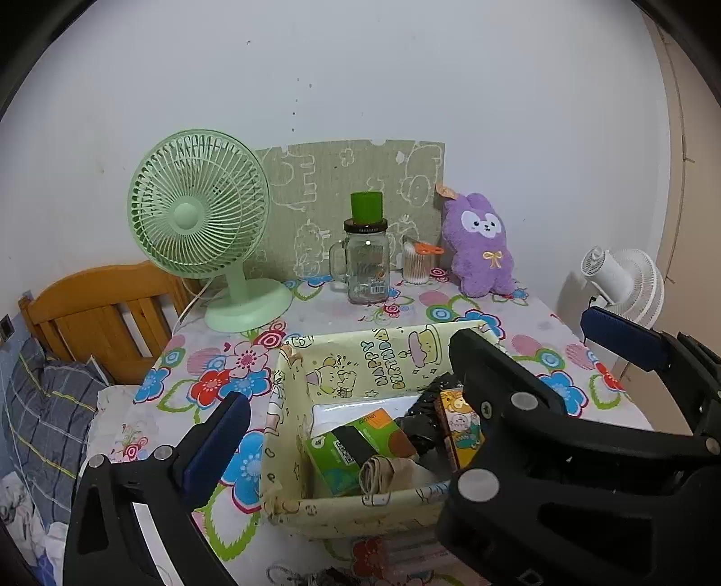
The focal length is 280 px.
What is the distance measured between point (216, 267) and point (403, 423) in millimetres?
323

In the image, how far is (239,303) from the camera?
464 millimetres

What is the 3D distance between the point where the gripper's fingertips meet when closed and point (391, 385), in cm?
15.3

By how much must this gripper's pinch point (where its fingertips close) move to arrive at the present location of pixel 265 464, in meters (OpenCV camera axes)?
(-0.058, 0.054, 0.011)

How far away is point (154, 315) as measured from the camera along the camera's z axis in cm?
55.5

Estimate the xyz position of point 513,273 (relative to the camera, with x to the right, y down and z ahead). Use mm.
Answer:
(402, -111, 661)

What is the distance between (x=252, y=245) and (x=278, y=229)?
196 millimetres

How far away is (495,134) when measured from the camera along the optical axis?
46.8 cm

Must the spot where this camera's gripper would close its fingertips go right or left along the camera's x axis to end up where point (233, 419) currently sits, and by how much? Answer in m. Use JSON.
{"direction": "left", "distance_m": 0.050}

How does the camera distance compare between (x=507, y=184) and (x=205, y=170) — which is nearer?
(x=205, y=170)

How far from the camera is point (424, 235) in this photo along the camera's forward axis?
0.584m

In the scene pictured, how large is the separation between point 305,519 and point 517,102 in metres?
0.770

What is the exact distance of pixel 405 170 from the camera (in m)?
0.505

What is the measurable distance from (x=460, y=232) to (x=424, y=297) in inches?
5.71

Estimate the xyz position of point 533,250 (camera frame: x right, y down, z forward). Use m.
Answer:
(0.455, -0.173, 0.630)

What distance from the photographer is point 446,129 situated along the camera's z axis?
0.461 metres

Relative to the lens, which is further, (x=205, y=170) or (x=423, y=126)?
(x=423, y=126)

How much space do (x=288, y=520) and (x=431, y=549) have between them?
13.3 cm

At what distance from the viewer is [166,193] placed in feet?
0.854

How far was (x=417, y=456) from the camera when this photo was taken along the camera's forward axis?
0.190m

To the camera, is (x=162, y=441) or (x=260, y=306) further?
(x=260, y=306)

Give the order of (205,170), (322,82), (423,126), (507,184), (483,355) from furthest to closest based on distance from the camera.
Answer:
(507,184)
(423,126)
(322,82)
(205,170)
(483,355)

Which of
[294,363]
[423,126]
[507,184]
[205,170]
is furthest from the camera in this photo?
[507,184]

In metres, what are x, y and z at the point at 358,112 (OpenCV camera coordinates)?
(-0.009, -0.389, 0.431)

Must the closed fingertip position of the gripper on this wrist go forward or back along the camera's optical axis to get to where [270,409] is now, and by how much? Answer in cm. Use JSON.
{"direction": "forward", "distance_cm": 4.8}

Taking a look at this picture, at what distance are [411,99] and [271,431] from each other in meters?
0.586

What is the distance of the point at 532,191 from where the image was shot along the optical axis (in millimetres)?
544
